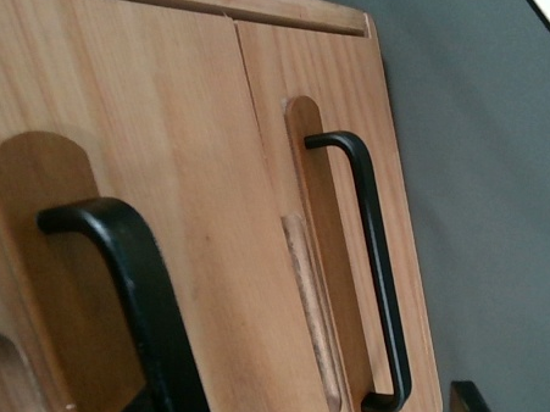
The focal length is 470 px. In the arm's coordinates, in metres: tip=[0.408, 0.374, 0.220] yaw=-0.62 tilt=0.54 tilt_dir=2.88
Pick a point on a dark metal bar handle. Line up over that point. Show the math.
Dark metal bar handle: at (377, 404)
Where the gripper would land: (480, 211)
Offset right in the picture: about -0.024 m
Offset up in the picture: about -0.092 m
Picture right, in the arm's axes = (cos(yaw), sin(yaw)) = (cos(-0.62), sin(-0.62)) = (0.814, -0.581)
Picture up, in the arm's axes = (-sin(yaw), cos(yaw)) = (0.581, 0.814)
Move = offset right * picture right + offset up * picture up = -0.024 * (0.814, -0.581) + (-0.092) * (0.581, 0.814) = (-0.073, -0.061) m
New position = tip + move = (0.408, 0.374) + (-0.073, -0.061) = (0.335, 0.313) m
Distance to move = sqrt((-0.073)^2 + (-0.061)^2) = 0.095 m
Lined up already (within 0.02 m)? 0.095 >= 0.02, so no
